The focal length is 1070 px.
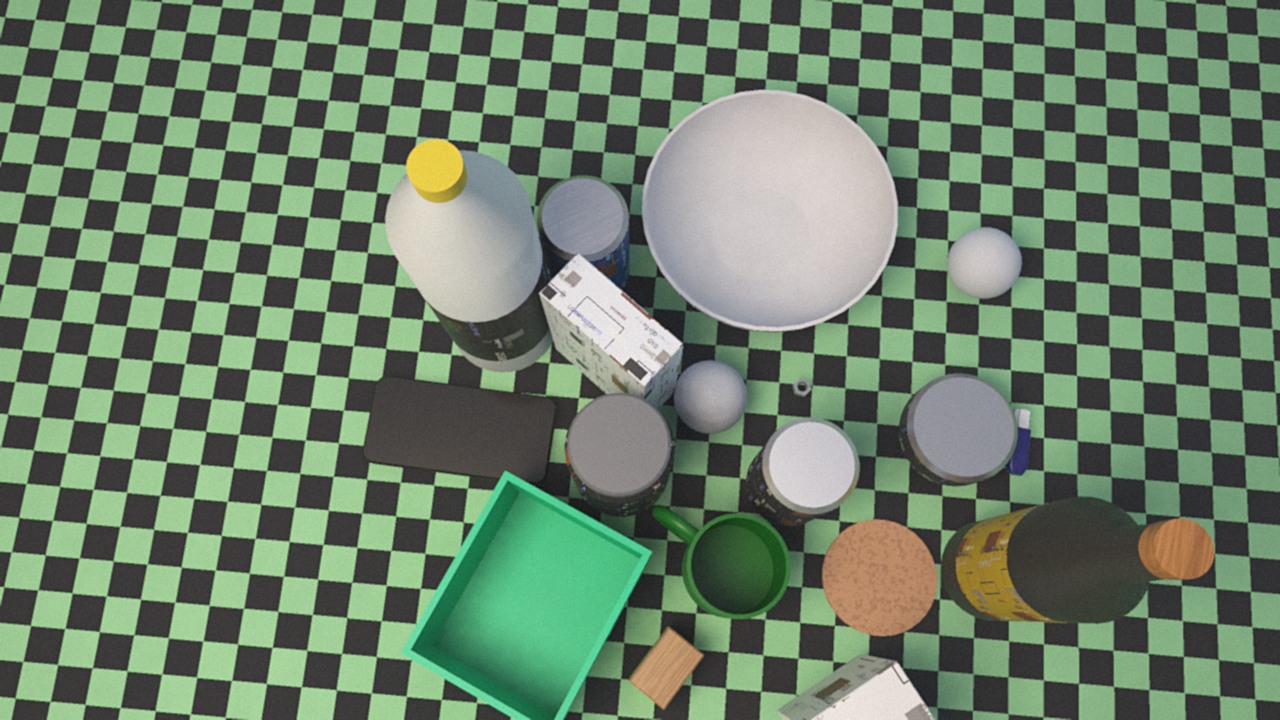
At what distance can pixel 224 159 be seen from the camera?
902 millimetres

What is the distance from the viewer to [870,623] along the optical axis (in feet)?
2.672

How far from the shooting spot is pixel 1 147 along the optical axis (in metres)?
0.904

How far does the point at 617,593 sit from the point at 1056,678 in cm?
33.9

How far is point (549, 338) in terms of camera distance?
2.783 ft

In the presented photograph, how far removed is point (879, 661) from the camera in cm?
73.6

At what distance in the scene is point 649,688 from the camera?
76.9 centimetres

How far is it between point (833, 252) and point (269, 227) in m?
0.467

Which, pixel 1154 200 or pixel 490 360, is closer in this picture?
pixel 490 360

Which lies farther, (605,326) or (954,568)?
(954,568)

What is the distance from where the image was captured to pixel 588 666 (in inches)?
28.61

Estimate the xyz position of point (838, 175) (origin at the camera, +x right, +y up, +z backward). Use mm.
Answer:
(163, 151, -877)

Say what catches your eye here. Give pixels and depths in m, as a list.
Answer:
- bin [527,603]: 0.818 m
- box [610,334]: 0.706 m

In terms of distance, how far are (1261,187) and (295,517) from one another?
0.839 m

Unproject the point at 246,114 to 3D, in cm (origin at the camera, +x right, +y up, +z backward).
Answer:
(-33.6, 20.9, -91.2)

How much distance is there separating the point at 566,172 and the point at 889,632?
1.483 feet

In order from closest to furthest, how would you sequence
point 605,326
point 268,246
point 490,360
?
1. point 605,326
2. point 490,360
3. point 268,246

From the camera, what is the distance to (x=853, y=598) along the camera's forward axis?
819 millimetres
